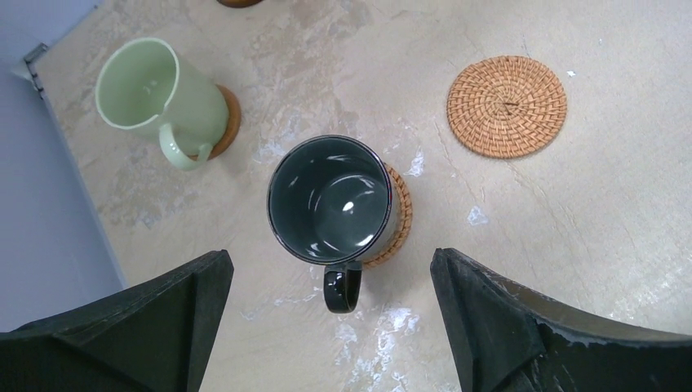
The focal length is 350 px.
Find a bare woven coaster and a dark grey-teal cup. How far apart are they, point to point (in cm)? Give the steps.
Bare woven coaster: pixel (507, 98), depth ≈ 30.9 cm
Dark grey-teal cup: pixel (332, 203), depth ≈ 32.7 cm
Difference across the image ≈ 18.2 cm
Depth difference = 32.7 - 30.9 = 1.8 cm
Distance = √(difference across the image² + depth difference²) = √(18.2² + 1.8²) = 18.3 cm
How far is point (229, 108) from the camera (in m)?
0.381
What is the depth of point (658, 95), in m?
0.285
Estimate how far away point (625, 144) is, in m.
0.284
